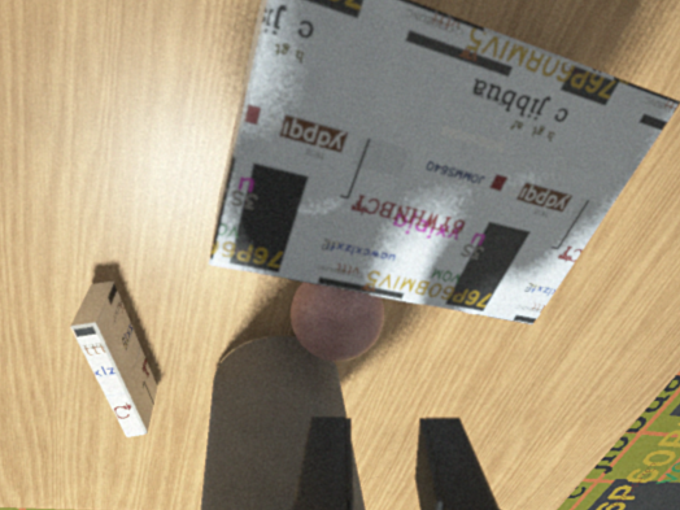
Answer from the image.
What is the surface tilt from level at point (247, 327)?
0°
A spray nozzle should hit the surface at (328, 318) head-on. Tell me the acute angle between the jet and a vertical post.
38°
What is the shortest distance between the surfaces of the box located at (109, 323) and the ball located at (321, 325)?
6.1 cm
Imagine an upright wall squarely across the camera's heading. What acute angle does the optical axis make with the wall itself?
33°
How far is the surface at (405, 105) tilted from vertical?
90°
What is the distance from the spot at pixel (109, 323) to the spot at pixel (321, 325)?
7.2 cm
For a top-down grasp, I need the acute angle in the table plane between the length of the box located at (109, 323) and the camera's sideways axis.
85°
